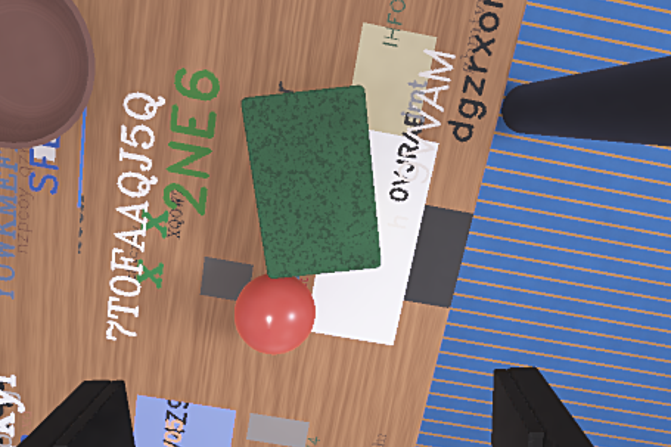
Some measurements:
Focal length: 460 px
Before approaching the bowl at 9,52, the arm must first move 16.6 centimeters left and 8.5 centimeters up.
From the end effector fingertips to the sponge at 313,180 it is 14.7 centimeters.
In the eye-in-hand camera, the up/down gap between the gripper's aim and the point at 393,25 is 9.8 centimeters up.
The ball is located 14.1 centimeters from the end effector's fingertips.
